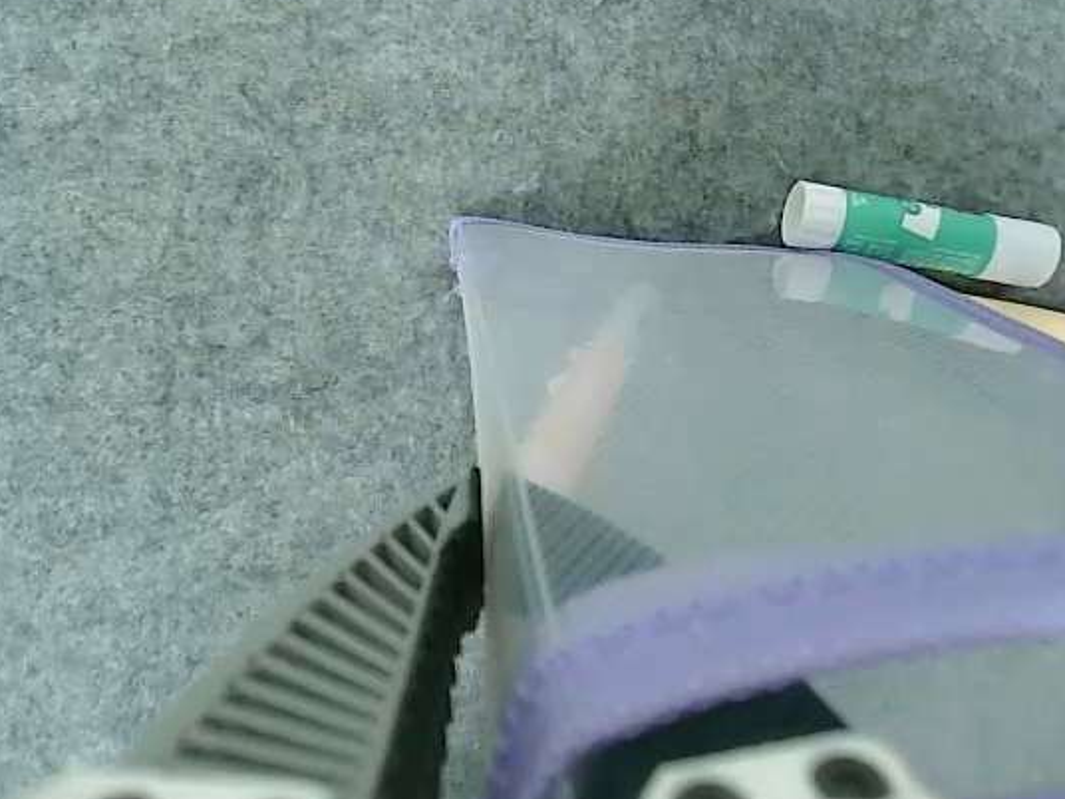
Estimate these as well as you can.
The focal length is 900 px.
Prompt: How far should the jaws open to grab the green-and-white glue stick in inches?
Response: 0.8 inches

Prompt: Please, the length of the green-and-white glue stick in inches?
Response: 3.3 inches

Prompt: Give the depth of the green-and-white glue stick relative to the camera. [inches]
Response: 10.6 inches

